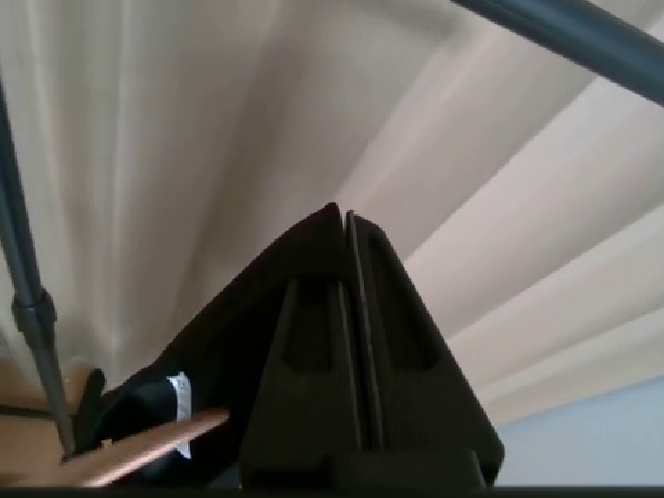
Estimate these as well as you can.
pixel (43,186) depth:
610 millimeters
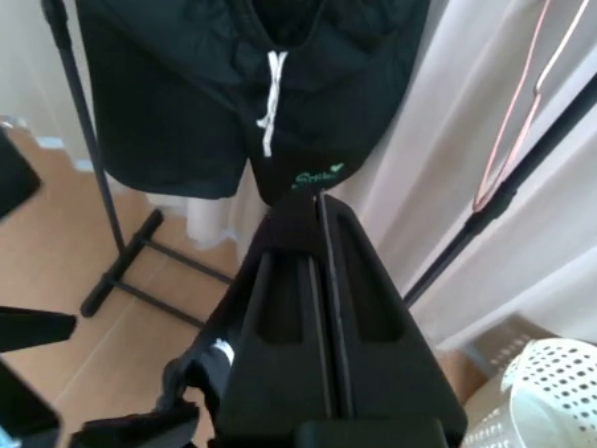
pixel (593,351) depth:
1093 millimeters
